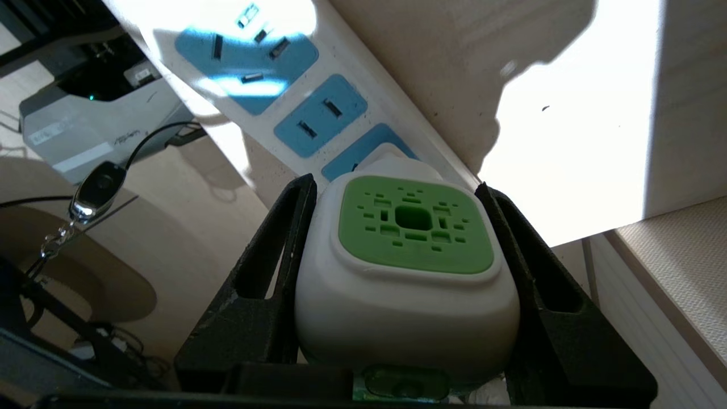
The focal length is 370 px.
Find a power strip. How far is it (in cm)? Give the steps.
Pixel: (318, 111)
Edge pixels: (276, 156), (365, 47)
Size in the image = sqrt((365 - 276)^2 + (156 - 47)^2) = 141 px
Real size: about 7.1 cm
Depth = focal length * real size / size in the image = 370 * 7.1 / 141 = 18.6 cm
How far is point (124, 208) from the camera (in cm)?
101.5
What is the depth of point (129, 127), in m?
0.681
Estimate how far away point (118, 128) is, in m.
0.680
